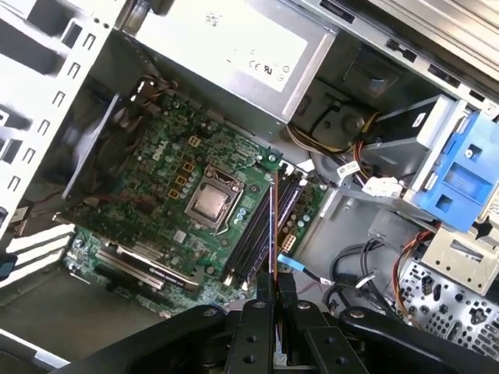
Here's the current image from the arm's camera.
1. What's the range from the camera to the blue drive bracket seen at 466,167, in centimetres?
approximately 22.6 cm
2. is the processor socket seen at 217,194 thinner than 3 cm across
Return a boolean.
false
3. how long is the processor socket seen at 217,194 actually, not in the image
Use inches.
approximately 2.6 in
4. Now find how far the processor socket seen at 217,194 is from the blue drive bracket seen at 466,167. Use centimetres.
approximately 24.8 cm
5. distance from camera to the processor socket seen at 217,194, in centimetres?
approximately 37.1 cm
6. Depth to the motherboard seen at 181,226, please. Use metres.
approximately 0.377 m
